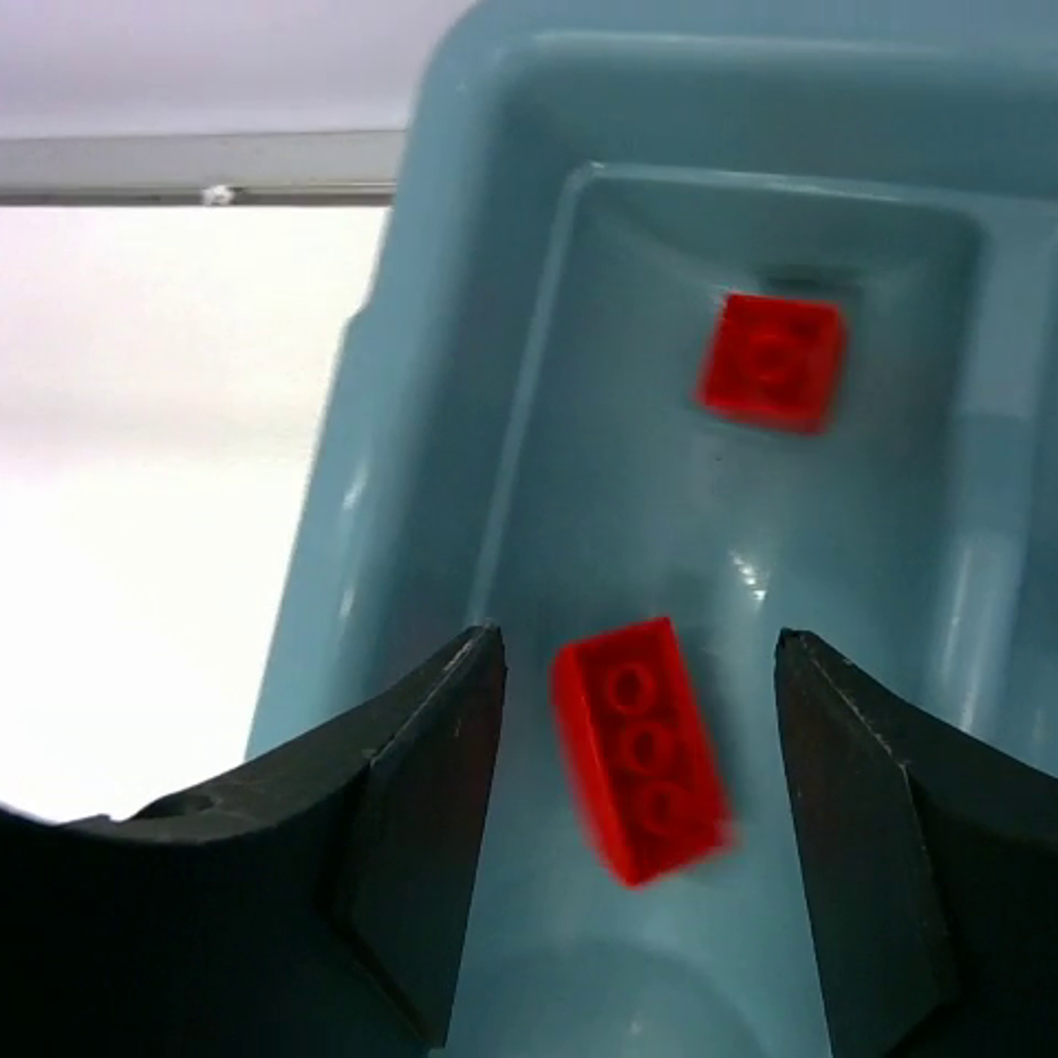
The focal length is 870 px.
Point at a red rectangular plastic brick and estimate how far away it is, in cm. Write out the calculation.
Location: (627, 710)
Endpoints: (603, 636), (673, 870)
Size in the image = sqrt((673 - 603)^2 + (870 - 636)^2) = 244 px
True size: about 6.1 cm
Distance = focal length * true size / size in the image = 870 * 6.1 / 244 = 21.8 cm
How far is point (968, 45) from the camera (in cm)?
17.0
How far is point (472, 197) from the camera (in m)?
0.191
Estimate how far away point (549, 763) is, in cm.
24.1
